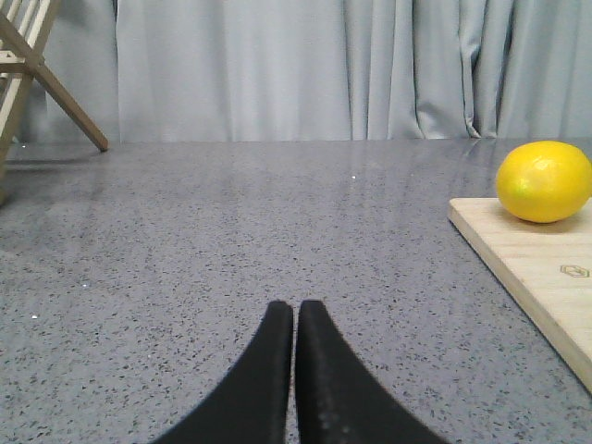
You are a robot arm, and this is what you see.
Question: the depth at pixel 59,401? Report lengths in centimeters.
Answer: Close to 22.6 cm.

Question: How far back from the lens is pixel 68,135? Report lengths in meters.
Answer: Roughly 0.750 m from the viewpoint.

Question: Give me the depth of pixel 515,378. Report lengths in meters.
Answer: Around 0.236 m.

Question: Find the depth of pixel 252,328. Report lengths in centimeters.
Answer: About 27.7 cm from the camera.

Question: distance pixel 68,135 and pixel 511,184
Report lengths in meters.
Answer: It comes to 0.674 m.

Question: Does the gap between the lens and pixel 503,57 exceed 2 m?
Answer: no

